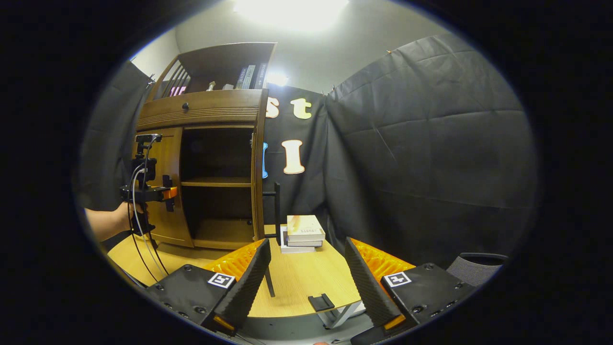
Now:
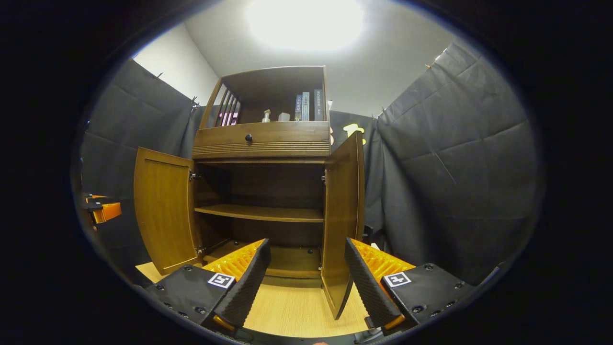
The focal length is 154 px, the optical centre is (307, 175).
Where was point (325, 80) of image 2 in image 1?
[272, 54]
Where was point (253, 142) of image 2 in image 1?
[189, 110]
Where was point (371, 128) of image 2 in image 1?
[319, 104]
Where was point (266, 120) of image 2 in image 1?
[209, 90]
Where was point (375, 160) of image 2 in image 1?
[319, 133]
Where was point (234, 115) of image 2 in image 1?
[182, 88]
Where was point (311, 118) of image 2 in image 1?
[250, 87]
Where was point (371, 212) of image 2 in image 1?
[313, 184]
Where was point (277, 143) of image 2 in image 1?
[210, 109]
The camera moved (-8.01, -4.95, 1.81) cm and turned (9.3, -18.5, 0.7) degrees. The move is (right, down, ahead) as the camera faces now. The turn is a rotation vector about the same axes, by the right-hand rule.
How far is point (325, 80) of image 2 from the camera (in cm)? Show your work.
Match in image 1: (272, 54)
Lens distortion: too large to triangulate
Depth ≈ 59.1 cm
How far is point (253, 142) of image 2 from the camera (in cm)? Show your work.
Match in image 1: (189, 110)
Lens distortion: too large to triangulate
Depth ≈ 50.2 cm
